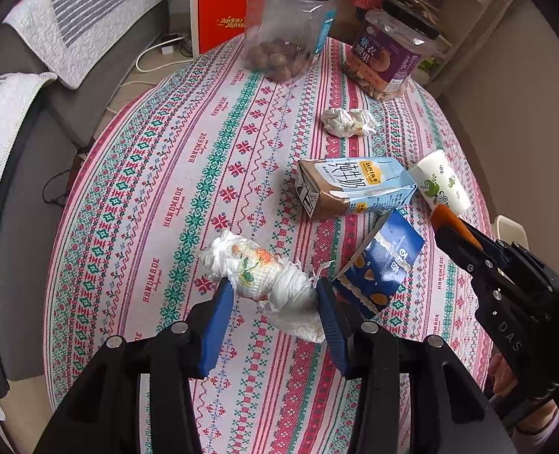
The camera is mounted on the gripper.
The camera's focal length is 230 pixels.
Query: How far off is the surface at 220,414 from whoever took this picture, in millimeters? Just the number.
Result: 148
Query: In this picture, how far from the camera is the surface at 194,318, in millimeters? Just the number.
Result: 83
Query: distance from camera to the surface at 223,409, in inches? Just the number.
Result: 5.9
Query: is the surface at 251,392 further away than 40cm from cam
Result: No.
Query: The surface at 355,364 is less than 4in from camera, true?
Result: Yes.
